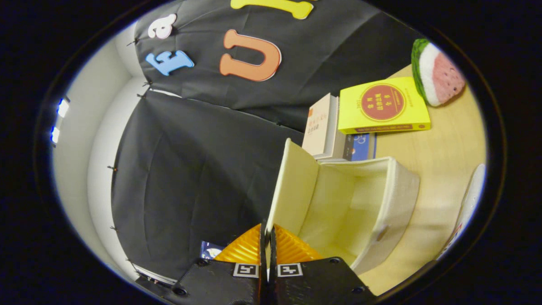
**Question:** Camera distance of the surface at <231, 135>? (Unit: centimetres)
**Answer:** 88.5 centimetres

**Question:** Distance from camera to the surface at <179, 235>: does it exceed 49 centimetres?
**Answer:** yes

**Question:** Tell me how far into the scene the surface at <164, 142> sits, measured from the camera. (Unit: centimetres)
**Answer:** 79.3 centimetres

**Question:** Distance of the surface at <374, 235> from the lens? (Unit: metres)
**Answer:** 0.124 metres

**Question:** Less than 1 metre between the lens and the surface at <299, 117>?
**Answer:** yes

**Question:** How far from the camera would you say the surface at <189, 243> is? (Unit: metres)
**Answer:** 0.691 metres

